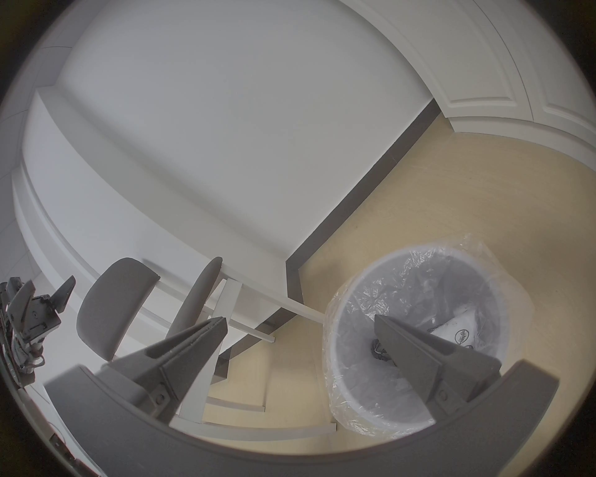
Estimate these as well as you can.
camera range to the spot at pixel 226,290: 345 millimeters
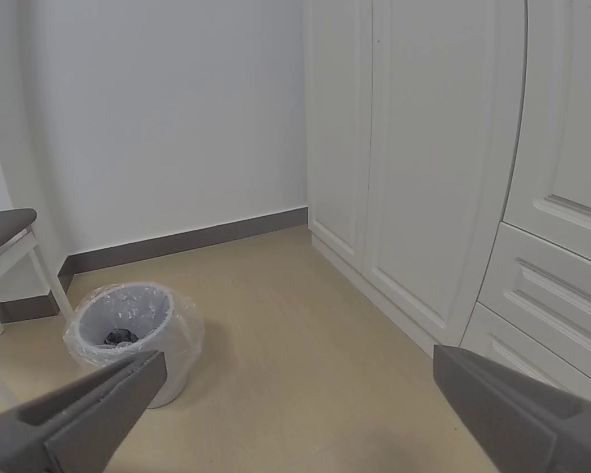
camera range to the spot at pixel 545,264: 393 millimeters
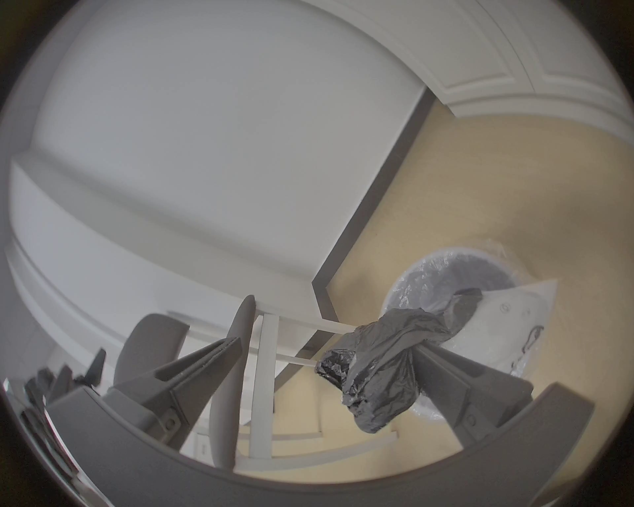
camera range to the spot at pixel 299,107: 553 millimeters
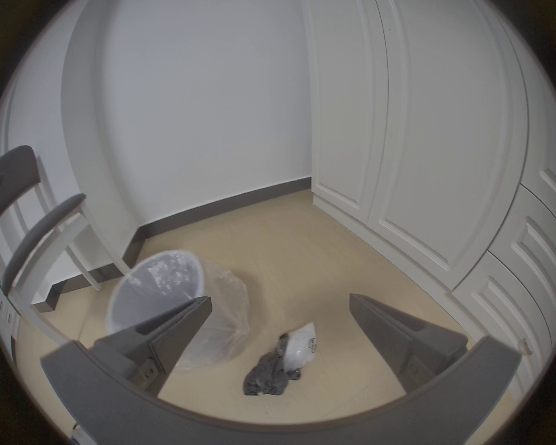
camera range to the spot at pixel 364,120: 404 millimeters
